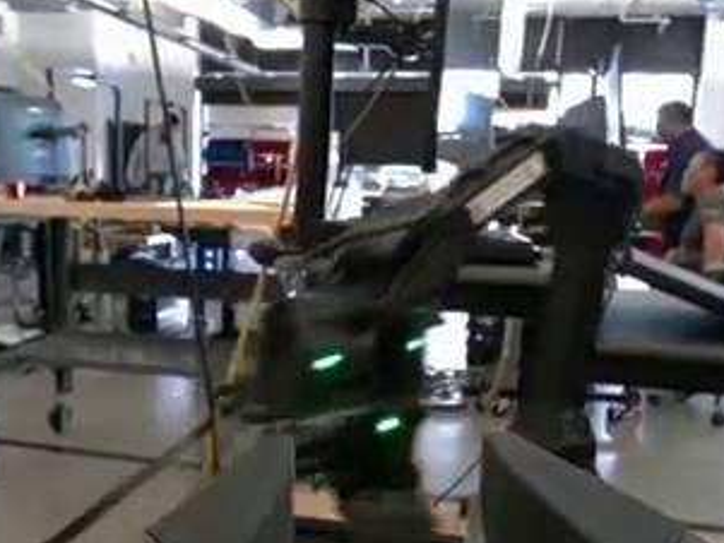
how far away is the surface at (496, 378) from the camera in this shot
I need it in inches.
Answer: 159.5 in
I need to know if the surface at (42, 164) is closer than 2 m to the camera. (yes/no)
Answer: No
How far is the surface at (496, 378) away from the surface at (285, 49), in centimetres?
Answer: 283.4 cm
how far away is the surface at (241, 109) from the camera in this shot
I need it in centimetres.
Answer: 537.9 cm
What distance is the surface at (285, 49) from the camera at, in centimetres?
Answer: 551.8 cm
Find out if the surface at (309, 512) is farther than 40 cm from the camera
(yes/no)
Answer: Yes
